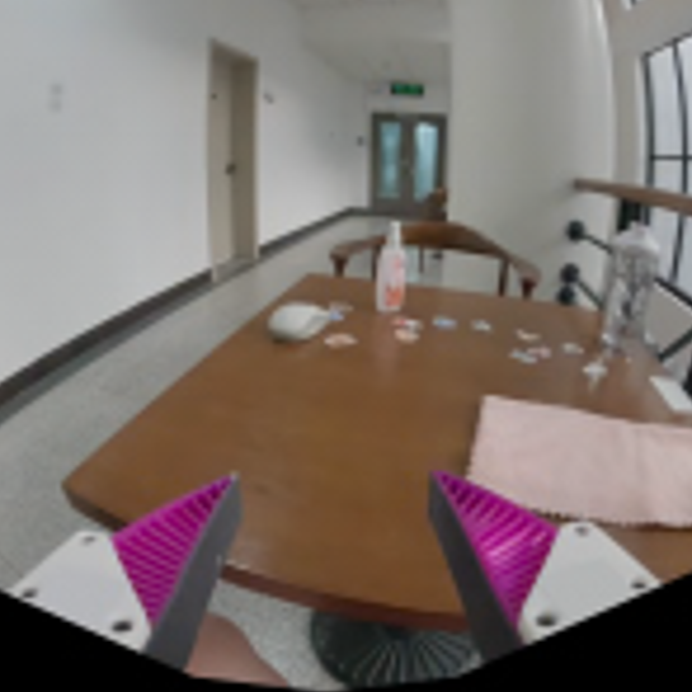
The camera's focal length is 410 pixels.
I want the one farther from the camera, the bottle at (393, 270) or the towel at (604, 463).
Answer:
The bottle lies farther out.
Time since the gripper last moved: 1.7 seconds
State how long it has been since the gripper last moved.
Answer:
It has been 1.7 seconds since the gripper last moved.
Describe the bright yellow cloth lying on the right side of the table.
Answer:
The cloth on the right side of the table is pale pink, not yellow.
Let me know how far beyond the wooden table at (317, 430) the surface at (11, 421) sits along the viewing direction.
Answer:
The surface at (11, 421) is 96 centimetres farther back.
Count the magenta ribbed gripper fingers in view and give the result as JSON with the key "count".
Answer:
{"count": 2}
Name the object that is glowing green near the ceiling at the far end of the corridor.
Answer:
It looks like an illuminated exit sign.
